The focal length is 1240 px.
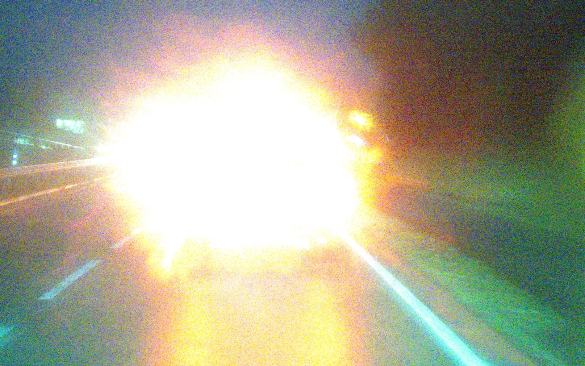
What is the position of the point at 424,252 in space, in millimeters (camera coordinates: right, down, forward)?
(1607, 843, 15147)

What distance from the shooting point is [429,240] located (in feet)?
55.2

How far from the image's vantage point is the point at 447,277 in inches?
519

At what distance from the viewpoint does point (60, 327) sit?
974 cm

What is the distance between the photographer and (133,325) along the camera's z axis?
9.82 metres

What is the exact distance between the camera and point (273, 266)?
47.3ft

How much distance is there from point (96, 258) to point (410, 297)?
4726mm

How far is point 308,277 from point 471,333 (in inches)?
196

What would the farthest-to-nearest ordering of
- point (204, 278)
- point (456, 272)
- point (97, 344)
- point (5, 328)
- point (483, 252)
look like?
point (483, 252)
point (204, 278)
point (456, 272)
point (5, 328)
point (97, 344)

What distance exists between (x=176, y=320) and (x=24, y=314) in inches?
48.5

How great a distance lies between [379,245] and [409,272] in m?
3.54

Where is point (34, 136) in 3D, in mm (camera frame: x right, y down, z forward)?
(-7067, -1268, 33986)

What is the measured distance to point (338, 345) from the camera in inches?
358

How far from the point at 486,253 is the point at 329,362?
22.6 ft

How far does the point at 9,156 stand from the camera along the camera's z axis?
3431 cm

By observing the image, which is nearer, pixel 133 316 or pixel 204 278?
pixel 133 316

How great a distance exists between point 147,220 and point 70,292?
2746 millimetres

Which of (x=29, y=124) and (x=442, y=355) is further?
(x=29, y=124)

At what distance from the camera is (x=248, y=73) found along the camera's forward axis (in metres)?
14.5

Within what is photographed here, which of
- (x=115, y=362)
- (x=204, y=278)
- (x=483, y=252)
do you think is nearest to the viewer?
(x=115, y=362)

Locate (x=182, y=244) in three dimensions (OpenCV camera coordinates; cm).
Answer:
(-128, 71, 1441)

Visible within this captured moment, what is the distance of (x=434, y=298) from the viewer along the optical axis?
11.5 m

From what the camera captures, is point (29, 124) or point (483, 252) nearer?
point (483, 252)
